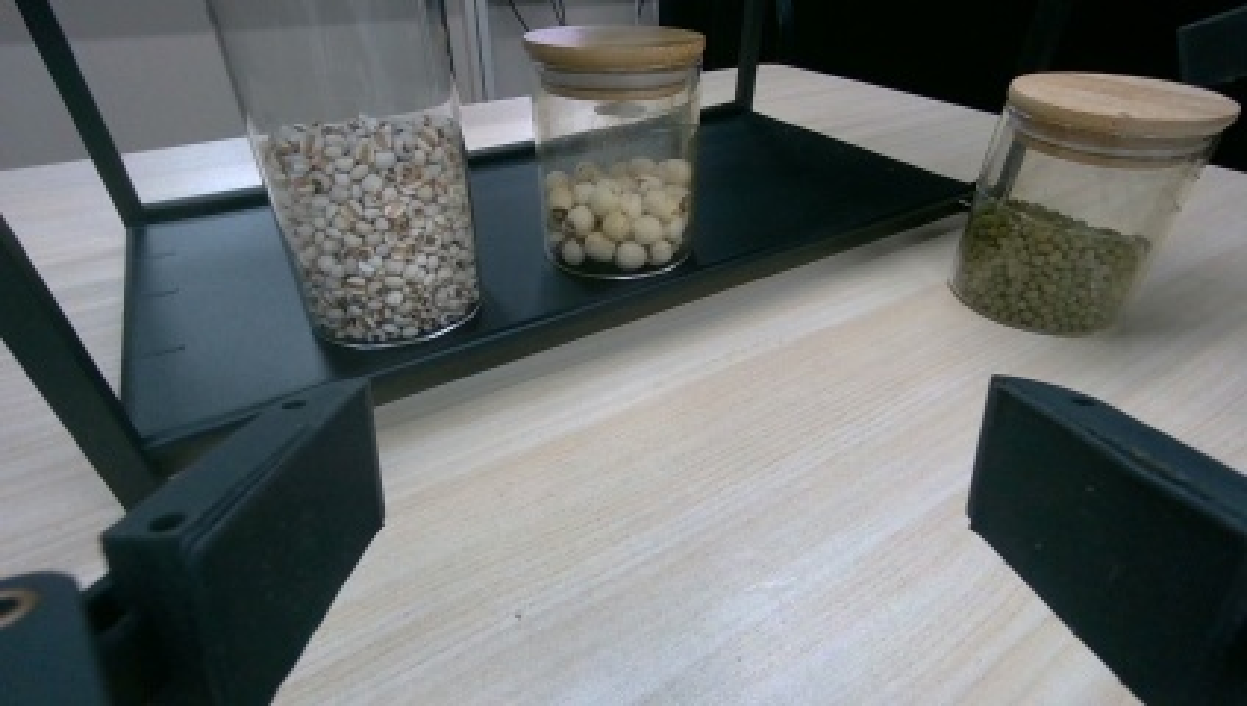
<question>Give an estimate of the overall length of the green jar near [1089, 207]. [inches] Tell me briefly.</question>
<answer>close to 4.1 inches</answer>
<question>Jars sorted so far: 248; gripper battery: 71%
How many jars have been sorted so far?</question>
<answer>248 jars</answer>
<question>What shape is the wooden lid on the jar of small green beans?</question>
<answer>Round, like a disc</answer>
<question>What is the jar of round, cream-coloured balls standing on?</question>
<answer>A black shelf</answer>
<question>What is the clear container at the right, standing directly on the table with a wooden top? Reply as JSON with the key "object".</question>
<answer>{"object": "glass jar"}</answer>
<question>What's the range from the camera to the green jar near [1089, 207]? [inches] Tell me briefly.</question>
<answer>Looks like 9.6 inches.</answer>
